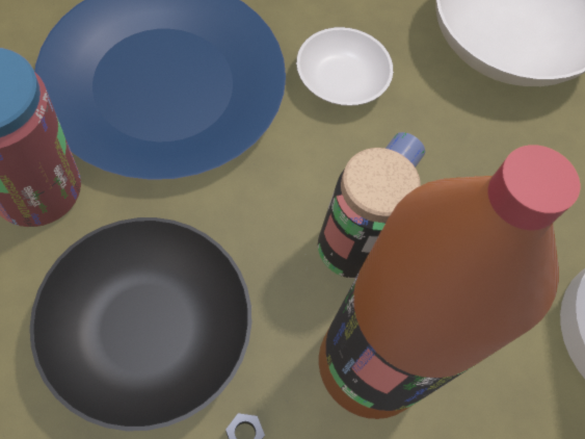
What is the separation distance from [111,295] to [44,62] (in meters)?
0.242

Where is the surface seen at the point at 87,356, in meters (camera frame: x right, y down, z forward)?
(-0.163, 0.109, 0.505)

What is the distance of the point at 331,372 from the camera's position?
0.484 meters

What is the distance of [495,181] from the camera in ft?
0.857

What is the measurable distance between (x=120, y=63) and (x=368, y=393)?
1.311 ft

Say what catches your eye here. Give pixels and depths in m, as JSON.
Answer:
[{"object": "bottle", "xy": [449, 283], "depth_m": 0.292}, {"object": "plate", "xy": [162, 78], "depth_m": 0.631}, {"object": "bowl", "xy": [344, 66], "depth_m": 0.659}, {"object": "jar", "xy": [363, 207], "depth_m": 0.453}]

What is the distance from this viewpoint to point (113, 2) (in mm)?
649

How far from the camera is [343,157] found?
24.27 inches

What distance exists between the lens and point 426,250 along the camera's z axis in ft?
0.975

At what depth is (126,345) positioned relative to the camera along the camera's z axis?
51.4cm

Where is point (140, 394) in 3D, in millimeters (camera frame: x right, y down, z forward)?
(-118, 136, 495)

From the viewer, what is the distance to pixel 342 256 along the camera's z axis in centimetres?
52.4

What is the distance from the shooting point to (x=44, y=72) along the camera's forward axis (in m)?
0.600

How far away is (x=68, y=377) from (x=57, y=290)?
0.227 feet
